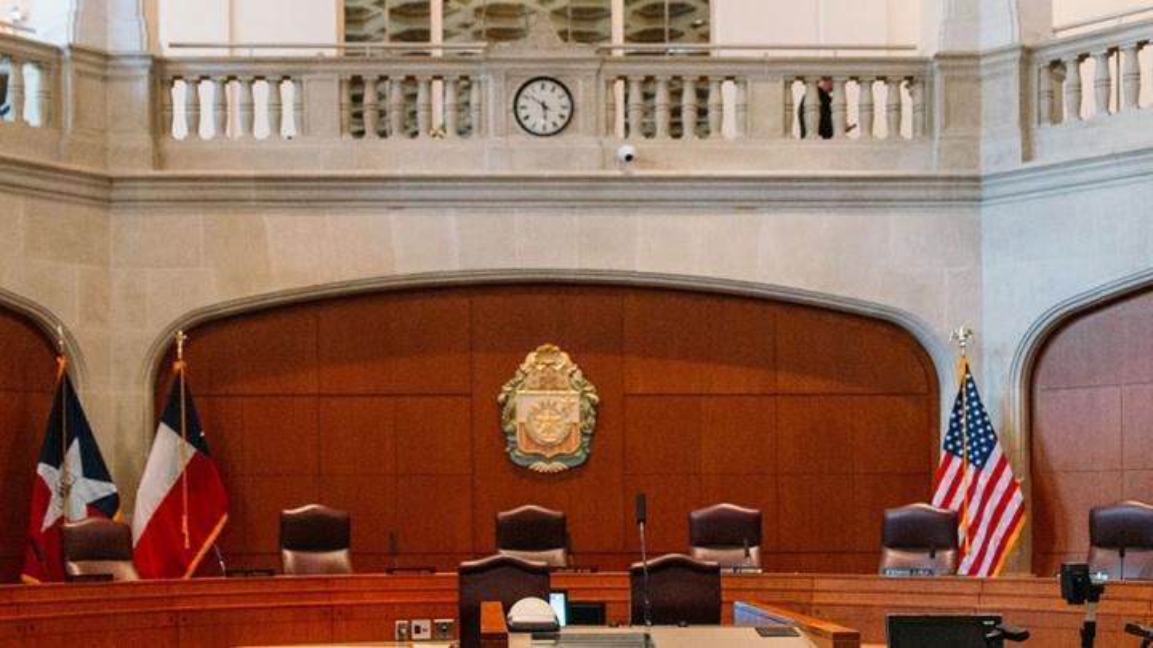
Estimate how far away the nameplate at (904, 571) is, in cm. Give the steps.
Endpoints: (880, 572), (935, 572)
Real size ≈ 33.3 cm
Size in the image = 935 - 880 = 55 px
Focal length ≈ 1990 px
Distance from the camera = focal length × real size / size in the image = 1990 × 33.3 / 55 = 1204.9 cm
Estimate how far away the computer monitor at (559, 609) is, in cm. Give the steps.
Endpoints: (560, 589), (560, 626)
Real size ≈ 18.7 cm
Size in the image = 626 - 589 = 37 px
Distance from the camera = focal length × real size / size in the image = 1990 × 18.7 / 37 = 1005.8 cm
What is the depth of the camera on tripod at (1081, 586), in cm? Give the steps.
Endpoints: (1058, 583), (1104, 583)
Real size ≈ 18.2 cm
Size in the image = 1104 - 1058 = 46 px
Distance from the camera = focal length × real size / size in the image = 1990 × 18.2 / 46 = 787.3 cm
